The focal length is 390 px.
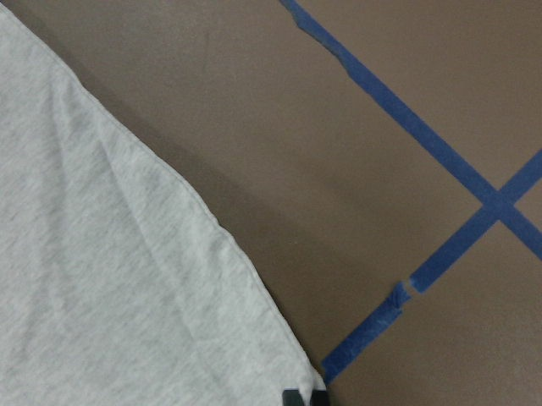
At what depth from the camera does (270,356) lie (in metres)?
0.185

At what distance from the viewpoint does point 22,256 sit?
0.215m

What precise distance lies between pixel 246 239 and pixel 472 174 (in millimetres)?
122

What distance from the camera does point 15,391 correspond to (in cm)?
20.4

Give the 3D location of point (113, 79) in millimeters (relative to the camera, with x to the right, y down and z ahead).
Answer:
(-92, -71, 226)

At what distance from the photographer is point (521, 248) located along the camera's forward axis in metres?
0.195

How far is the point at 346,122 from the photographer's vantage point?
21.1cm

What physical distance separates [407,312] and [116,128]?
18.2cm

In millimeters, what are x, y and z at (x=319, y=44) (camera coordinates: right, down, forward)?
(27, -88, 219)

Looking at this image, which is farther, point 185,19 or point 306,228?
point 185,19

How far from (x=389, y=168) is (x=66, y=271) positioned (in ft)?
0.595

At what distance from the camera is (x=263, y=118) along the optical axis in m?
0.216

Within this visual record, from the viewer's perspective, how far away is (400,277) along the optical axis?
0.198 metres

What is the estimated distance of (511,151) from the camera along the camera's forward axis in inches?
7.94

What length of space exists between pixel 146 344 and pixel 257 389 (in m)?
0.062

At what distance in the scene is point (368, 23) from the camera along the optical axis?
0.218 meters

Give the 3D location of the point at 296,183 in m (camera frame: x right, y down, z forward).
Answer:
(0.013, -0.010, 0.209)

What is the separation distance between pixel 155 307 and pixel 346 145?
0.132 meters

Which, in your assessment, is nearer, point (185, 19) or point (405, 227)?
point (405, 227)

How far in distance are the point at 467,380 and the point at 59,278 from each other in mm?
215
